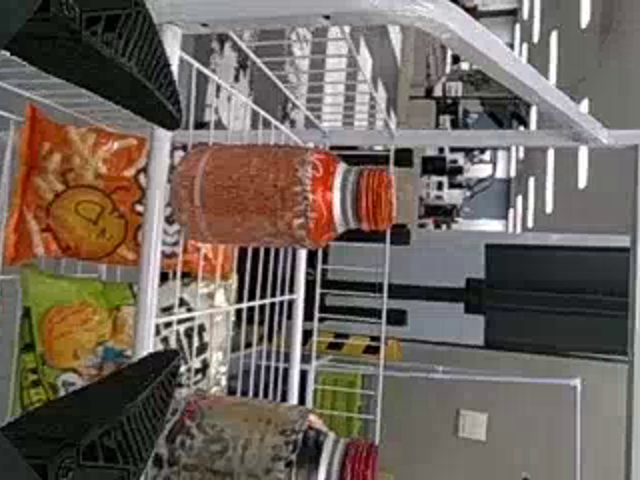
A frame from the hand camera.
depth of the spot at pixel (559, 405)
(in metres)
1.762 metres.

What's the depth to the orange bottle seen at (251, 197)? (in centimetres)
24.9 centimetres.

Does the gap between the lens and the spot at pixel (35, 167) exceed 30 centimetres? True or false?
True.

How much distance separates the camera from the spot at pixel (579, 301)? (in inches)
48.5 inches.

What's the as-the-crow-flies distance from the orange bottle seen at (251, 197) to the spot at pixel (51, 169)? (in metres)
0.320 metres.

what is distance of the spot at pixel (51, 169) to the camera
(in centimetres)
46.1 centimetres.

